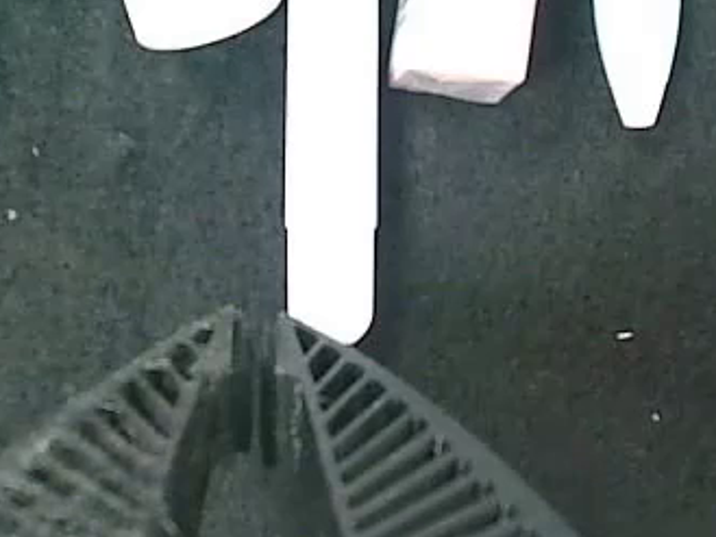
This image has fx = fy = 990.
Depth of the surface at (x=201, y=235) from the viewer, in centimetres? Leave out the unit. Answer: 14.1
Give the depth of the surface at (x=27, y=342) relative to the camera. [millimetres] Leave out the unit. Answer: 144
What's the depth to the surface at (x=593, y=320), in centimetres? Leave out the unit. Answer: 14.6
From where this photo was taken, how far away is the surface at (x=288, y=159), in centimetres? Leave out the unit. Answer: 14.1
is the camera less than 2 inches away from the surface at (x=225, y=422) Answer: no
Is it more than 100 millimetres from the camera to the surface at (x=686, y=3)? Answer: yes
